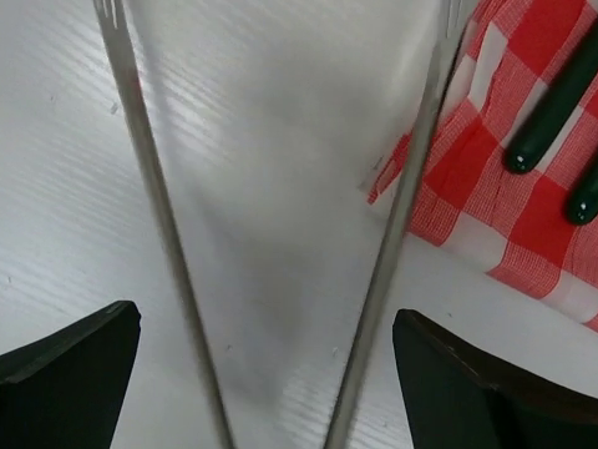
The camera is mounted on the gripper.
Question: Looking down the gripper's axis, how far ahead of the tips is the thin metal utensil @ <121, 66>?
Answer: about 10 cm

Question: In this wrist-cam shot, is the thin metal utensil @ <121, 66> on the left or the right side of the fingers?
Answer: left

